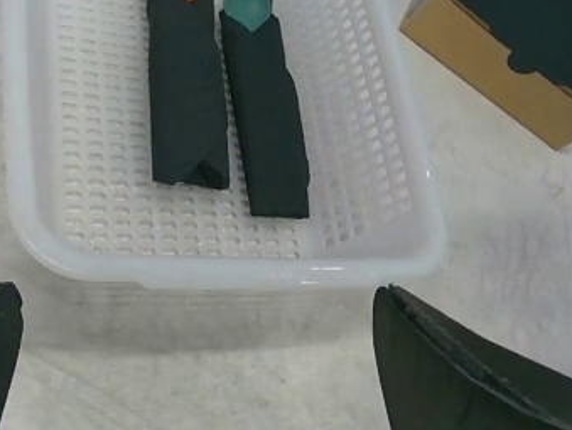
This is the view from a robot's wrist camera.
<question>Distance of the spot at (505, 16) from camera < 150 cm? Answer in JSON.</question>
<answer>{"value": true}</answer>
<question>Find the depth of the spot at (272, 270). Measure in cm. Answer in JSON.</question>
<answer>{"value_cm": 35.2}</answer>
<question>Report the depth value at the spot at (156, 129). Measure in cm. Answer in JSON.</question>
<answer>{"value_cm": 43.5}</answer>
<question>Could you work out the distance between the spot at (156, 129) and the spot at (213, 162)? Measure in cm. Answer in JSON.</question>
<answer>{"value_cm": 4.4}</answer>
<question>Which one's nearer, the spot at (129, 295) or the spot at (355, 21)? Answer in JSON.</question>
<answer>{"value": "spot at (129, 295)"}</answer>
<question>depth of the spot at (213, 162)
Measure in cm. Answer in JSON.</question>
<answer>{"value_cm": 44.7}</answer>
